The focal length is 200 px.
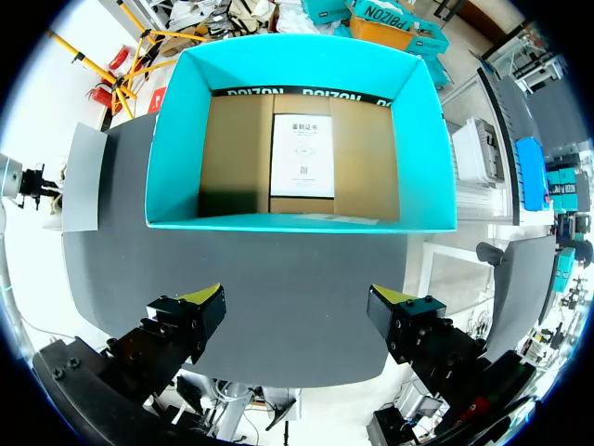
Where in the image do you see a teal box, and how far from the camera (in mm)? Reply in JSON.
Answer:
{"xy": [176, 158], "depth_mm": 252}

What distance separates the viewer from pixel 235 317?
350 mm

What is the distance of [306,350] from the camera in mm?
354

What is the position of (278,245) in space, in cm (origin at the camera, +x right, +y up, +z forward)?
(-3.5, -4.5, 35.0)

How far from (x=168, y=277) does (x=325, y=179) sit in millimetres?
386

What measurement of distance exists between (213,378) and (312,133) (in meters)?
0.64

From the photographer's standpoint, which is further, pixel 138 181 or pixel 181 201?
pixel 138 181

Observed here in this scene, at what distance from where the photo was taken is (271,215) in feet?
1.03

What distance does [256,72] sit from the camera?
0.904 ft

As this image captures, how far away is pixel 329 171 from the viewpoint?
348mm

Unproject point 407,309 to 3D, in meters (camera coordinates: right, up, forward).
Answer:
(0.049, -0.040, 0.072)

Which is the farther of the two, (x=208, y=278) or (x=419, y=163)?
(x=208, y=278)

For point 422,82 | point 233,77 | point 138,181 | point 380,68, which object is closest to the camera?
point 422,82

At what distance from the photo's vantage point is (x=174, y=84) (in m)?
0.20

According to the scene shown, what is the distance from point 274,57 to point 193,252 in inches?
15.27

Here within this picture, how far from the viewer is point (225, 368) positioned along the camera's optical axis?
0.35 m

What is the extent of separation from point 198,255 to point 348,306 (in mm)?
313

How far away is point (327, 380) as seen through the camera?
1.173 feet

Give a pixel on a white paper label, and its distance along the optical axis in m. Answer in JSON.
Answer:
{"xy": [302, 153], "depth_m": 0.348}
